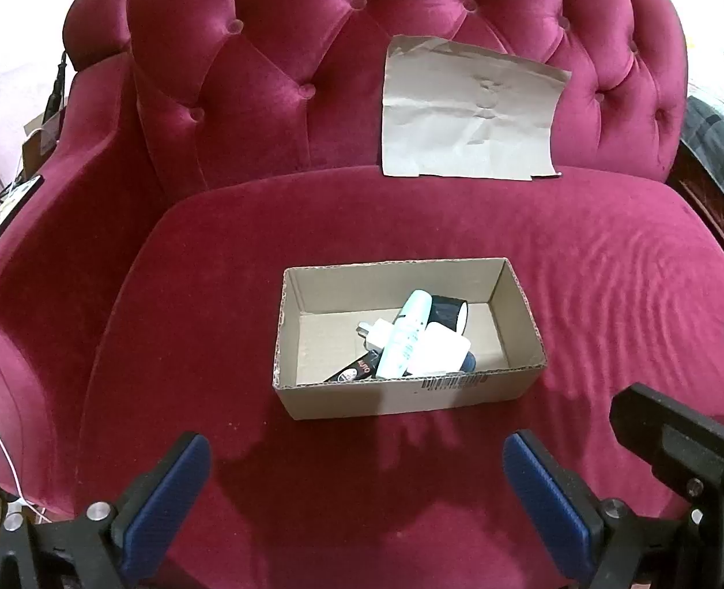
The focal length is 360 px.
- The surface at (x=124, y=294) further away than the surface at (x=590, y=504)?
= Yes
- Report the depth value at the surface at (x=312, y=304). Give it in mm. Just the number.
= 357
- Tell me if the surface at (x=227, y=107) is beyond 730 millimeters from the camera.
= No
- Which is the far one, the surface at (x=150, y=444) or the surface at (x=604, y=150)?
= surface at (x=604, y=150)
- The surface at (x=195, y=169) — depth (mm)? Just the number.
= 544
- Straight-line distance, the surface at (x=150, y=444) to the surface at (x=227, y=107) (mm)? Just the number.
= 493
